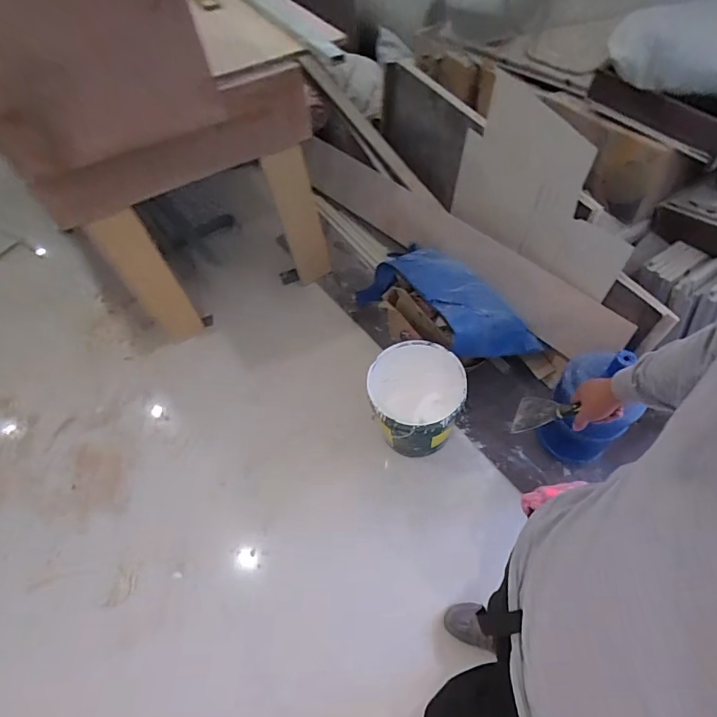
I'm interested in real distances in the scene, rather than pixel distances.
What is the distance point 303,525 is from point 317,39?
1.490m

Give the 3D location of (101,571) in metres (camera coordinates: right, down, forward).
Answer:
(-0.743, 0.638, 1.351)

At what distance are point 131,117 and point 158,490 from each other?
3.387 ft

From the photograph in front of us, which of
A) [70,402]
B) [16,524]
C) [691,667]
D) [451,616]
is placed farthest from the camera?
[70,402]

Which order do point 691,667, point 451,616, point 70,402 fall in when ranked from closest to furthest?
point 691,667 → point 451,616 → point 70,402

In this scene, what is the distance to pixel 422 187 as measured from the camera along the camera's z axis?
1.821 m

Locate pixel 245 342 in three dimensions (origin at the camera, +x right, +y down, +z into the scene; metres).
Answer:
(-0.433, -0.050, 1.845)

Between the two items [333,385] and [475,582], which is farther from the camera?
[333,385]

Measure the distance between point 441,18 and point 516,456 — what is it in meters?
1.797

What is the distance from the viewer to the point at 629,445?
132.8 cm

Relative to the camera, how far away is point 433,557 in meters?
1.344

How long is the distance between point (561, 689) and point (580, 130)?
1496 millimetres

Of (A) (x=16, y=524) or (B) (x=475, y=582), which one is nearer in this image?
(B) (x=475, y=582)

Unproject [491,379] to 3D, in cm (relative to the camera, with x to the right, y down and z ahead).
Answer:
(48.1, 8.0, 149.5)

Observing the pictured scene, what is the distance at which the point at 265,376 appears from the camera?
5.662ft

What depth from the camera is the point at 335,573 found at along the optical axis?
1349mm

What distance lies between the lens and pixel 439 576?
132.0 cm

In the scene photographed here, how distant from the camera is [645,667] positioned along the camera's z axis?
0.239 metres

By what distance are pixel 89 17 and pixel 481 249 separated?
4.010 ft

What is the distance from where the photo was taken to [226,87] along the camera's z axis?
1.262 metres

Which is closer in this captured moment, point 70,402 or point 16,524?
point 16,524

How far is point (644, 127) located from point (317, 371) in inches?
51.65

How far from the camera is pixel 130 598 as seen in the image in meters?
1.299
